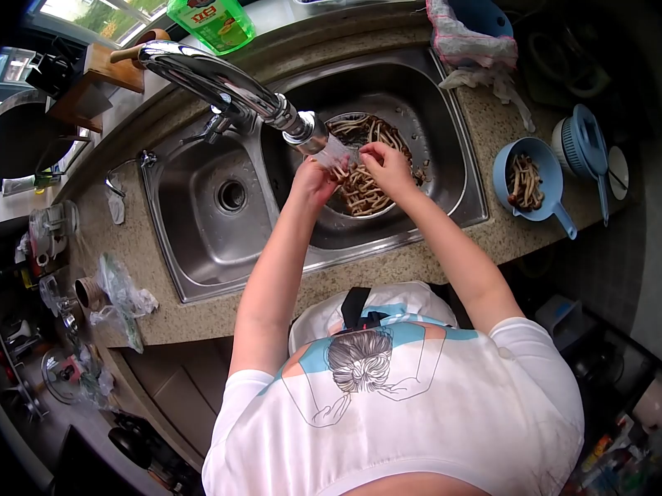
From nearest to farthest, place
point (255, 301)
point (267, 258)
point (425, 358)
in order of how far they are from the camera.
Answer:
1. point (425, 358)
2. point (255, 301)
3. point (267, 258)

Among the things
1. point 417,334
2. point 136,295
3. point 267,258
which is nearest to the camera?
point 417,334

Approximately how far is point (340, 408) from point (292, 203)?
11.98 inches

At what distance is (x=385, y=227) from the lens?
645mm

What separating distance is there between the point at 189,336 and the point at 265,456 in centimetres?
54.8

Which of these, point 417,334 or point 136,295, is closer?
point 417,334

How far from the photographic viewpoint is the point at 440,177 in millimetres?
647

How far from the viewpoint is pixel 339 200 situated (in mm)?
593

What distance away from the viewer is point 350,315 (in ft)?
1.231

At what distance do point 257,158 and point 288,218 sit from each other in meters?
0.207

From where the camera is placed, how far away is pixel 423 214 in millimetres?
370

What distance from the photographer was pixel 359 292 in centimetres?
42.6

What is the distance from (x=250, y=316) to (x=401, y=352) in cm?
20.7

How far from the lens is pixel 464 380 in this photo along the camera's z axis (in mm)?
177

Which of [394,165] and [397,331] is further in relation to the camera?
[394,165]

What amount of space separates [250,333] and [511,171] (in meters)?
0.569

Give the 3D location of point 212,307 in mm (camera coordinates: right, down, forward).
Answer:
(-290, 146, 566)

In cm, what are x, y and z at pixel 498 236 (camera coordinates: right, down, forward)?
(36.4, -2.4, 47.2)

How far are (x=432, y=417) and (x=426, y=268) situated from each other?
36.9 cm

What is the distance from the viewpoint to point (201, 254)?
0.703 m

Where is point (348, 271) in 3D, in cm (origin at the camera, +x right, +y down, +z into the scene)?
(3.5, 4.8, 51.6)

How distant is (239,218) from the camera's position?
705mm

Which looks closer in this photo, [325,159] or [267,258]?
[267,258]
